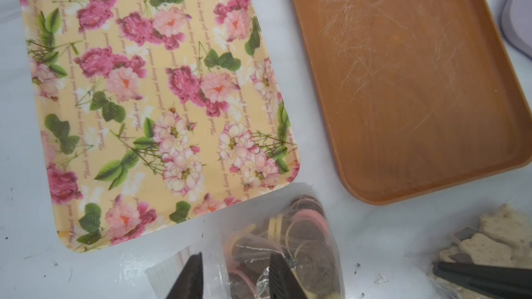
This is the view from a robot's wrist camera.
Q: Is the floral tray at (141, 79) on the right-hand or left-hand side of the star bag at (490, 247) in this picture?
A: left
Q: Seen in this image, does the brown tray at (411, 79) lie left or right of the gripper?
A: right
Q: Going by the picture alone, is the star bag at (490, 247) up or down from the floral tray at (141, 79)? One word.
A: down
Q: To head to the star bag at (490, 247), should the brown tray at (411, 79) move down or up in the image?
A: down
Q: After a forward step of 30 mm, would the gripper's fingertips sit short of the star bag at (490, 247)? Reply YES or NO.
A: YES
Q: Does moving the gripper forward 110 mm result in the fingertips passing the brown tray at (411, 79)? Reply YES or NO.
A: NO
